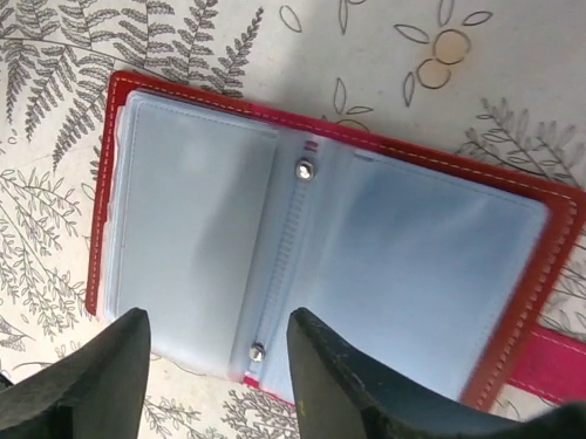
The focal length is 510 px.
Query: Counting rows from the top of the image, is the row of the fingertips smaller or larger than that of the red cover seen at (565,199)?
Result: Larger.
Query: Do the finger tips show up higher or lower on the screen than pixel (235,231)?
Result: Lower.
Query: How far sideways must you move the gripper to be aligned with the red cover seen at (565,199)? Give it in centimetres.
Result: Right by 9.3 centimetres.
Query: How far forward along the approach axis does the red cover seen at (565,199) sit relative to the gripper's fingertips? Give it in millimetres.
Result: 16 millimetres.
